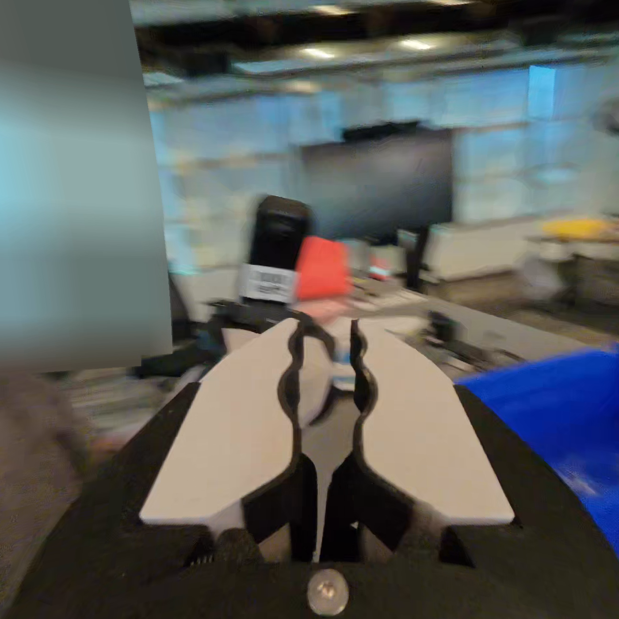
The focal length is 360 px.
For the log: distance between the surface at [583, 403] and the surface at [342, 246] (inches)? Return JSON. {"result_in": 61.7}
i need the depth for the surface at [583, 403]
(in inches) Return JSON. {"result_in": 17.8}
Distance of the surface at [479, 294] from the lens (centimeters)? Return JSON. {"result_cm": 440.5}
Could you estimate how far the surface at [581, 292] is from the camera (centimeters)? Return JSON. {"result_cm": 373.7}
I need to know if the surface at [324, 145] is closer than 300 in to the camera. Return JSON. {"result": true}
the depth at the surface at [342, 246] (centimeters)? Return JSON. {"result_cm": 194.1}
